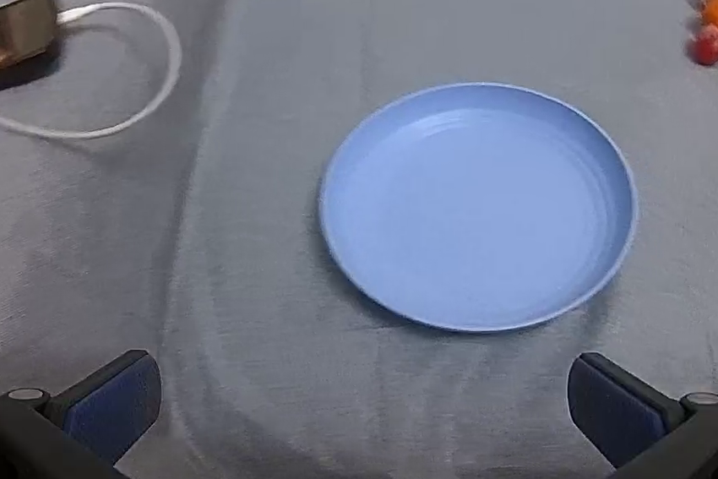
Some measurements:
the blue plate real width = 20.0 cm
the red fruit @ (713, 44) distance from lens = 45.4 cm
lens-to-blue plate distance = 40.4 cm
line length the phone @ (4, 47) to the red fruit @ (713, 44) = 52.0 cm
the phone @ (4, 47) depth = 31.7 cm
